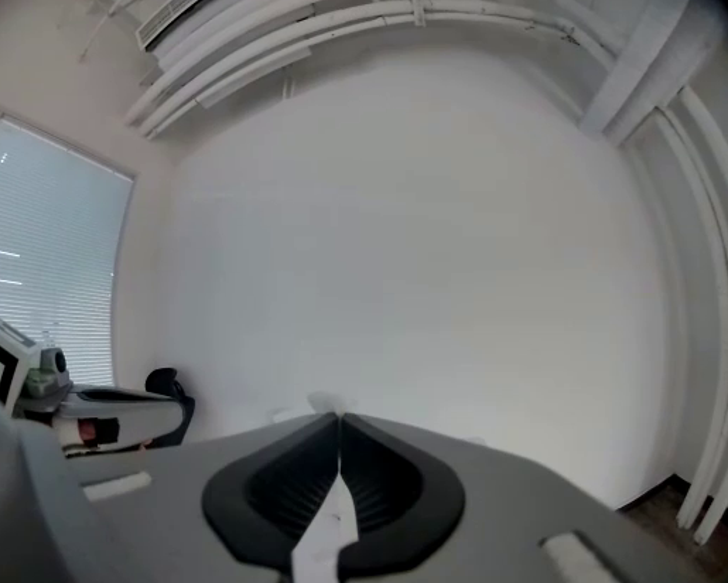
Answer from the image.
Camera-to-spot at (x=318, y=160) range? Tell me briefly. Answer: Somewhere near 90.9 cm.
Give me the direct distance from the spot at (x=156, y=320) to the spot at (x=243, y=326). Tell me briefly. Answer: Around 77.4 cm, point to point.
Would you say the spot at (x=366, y=261) is behind the spot at (x=163, y=321), depth-wise, from the camera's view? (Y/N) Answer: N
